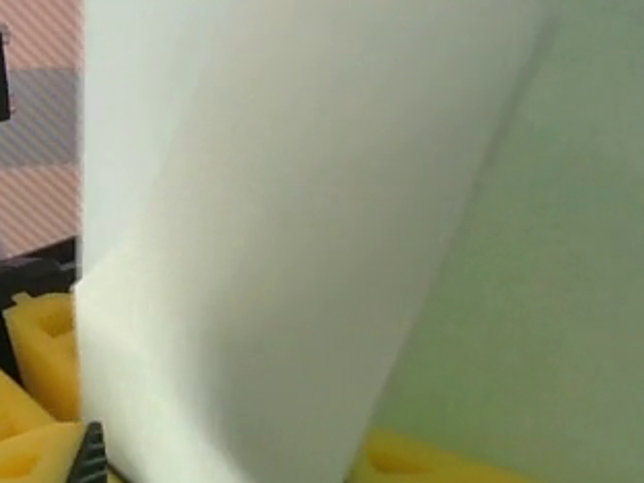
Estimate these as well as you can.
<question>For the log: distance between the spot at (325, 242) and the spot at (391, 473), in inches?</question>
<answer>0.9</answer>
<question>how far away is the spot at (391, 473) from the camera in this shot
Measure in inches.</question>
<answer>3.1</answer>
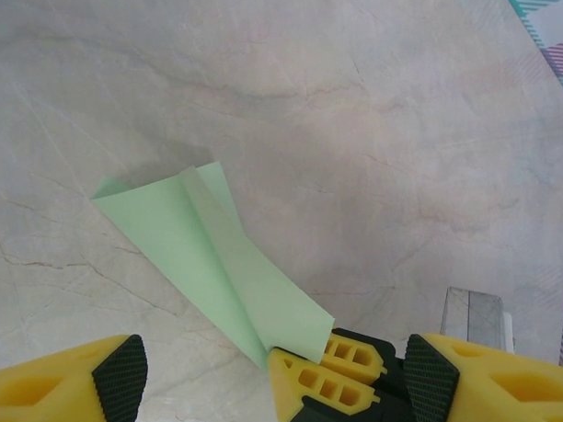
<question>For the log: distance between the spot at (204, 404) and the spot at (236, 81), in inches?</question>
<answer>8.3</answer>
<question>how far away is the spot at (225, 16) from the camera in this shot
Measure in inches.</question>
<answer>9.4</answer>
